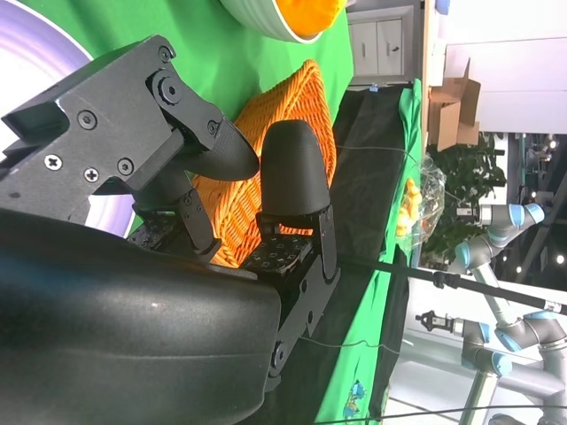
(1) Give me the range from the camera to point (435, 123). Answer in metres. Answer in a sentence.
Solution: From the viewpoint of this photo, point (435, 123) is 2.333 m away.
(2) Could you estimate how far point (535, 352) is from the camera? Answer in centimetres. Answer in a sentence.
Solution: Point (535, 352) sits 145.2 cm from the camera.
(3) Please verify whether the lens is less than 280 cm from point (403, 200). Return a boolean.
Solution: True
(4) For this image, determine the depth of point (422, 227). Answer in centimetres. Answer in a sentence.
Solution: From the viewpoint of this photo, point (422, 227) is 117.0 cm away.
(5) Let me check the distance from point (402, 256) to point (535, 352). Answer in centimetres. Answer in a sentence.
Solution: The distance separating point (402, 256) and point (535, 352) is roughly 80.9 cm.
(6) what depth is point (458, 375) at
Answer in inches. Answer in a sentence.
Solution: Point (458, 375) appears at a camera distance of 60.1 in.
